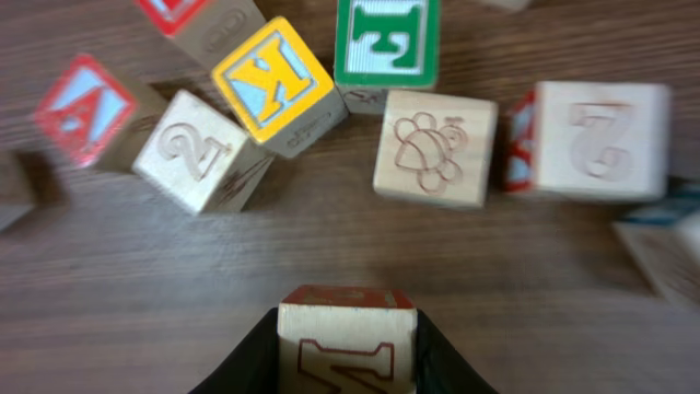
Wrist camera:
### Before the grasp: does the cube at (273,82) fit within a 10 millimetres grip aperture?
No.

